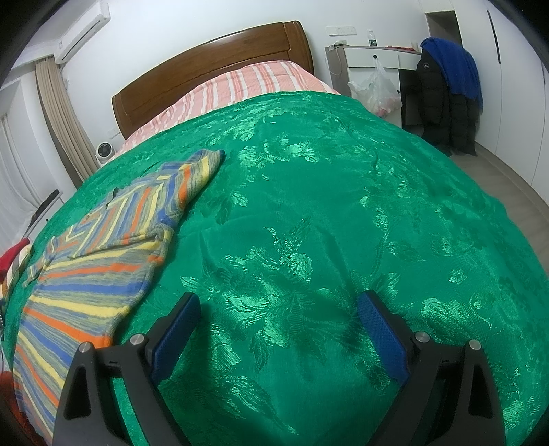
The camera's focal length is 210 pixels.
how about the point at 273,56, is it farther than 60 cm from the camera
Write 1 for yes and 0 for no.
1
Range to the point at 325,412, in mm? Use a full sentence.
The distance between the lens and the point at 325,412 is 68 mm.
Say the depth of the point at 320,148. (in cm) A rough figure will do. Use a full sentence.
Measured from the camera, the point at 320,148 is 23 cm away.
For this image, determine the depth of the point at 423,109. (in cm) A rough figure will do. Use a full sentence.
From the lens, the point at 423,109 is about 101 cm away.
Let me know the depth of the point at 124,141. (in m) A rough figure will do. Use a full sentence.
Seen from the camera, the point at 124,141 lies at a depth of 1.59 m.
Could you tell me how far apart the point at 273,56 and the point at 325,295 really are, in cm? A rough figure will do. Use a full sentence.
The estimated distance from the point at 325,295 to the point at 273,56 is 175 cm.
